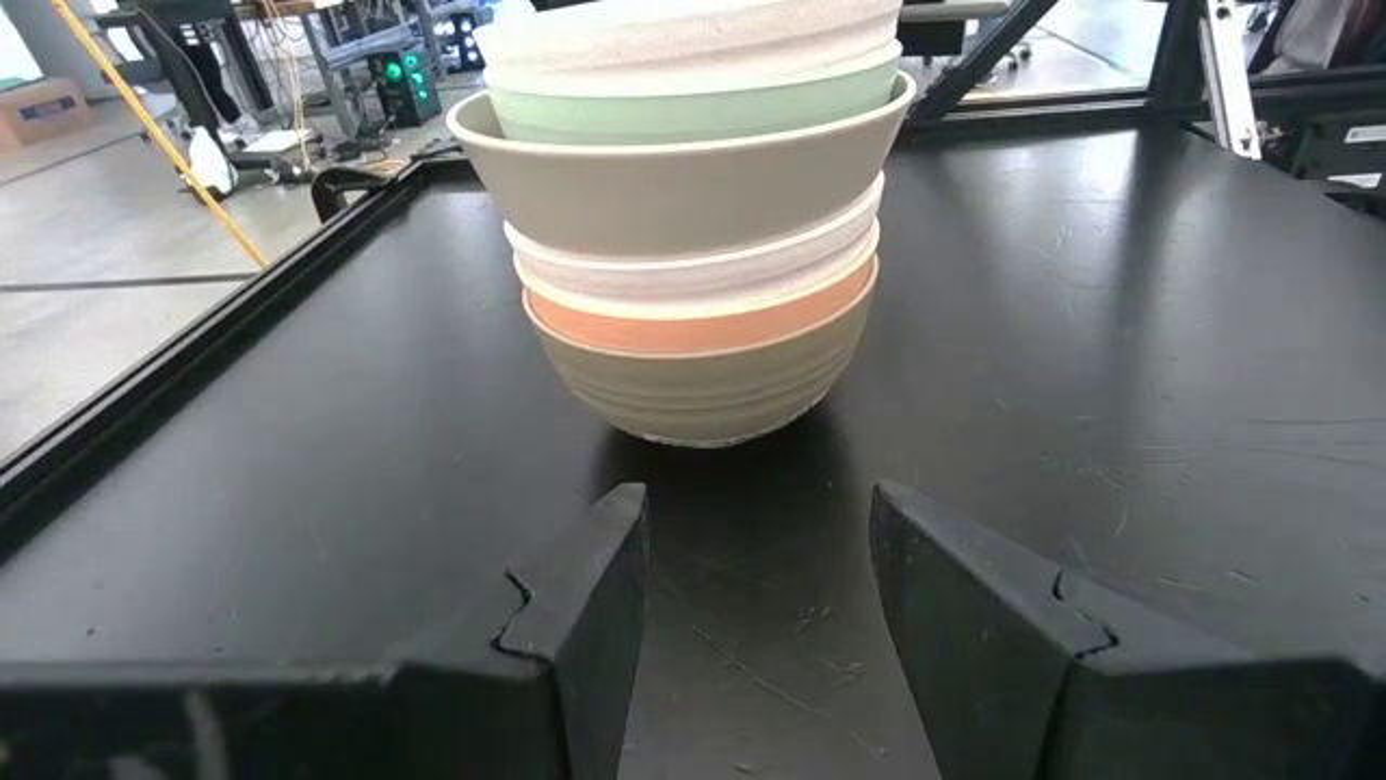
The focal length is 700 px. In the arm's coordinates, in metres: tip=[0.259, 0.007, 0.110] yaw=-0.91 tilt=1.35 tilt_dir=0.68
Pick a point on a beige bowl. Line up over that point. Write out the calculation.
Beige bowl: at (709, 196)
Where the gripper would land: below the picture
Error right in the picture ≈ -0.005 m
Error up in the picture ≈ 0.127 m
Picture right, in the arm's axes = (cos(yaw), sin(yaw)) = (cos(-0.91), sin(-0.91)) = (0.614, -0.790)
Picture up, in the arm's axes = (-sin(yaw), cos(yaw)) = (0.790, 0.614)
Move = error right · picture right + error up · picture up = -0.005 · (0.614, -0.790) + 0.127 · (0.790, 0.614) = (0.097, 0.082) m
Target = tip + move = (0.259, 0.007) + (0.097, 0.082) = (0.356, 0.089) m
Distance to move = √(0.097² + 0.082²) = 0.127 m
Already lined up (within 0.02 m)? 0.127 ≥ 0.02, so no
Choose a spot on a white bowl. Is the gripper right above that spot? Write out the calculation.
White bowl: at (637, 42)
Where the gripper would land: below the picture
Error right in the picture ≈ -0.021 m
Error up in the picture ≈ 0.137 m
Picture right, in the arm's axes = (cos(yaw), sin(yaw)) = (cos(-0.91), sin(-0.91)) = (0.614, -0.790)
Picture up, in the arm's axes = (-sin(yaw), cos(yaw)) = (0.790, 0.614)
Move = error right · picture right + error up · picture up = -0.021 · (0.614, -0.790) + 0.137 · (0.790, 0.614) = (0.095, 0.101) m
Target = tip + move = (0.259, 0.007) + (0.095, 0.101) = (0.354, 0.108) m
Distance to move = √(0.095² + 0.101²) = 0.139 m
Lined up (within 0.02 m)? 0.139 ≥ 0.02, so no
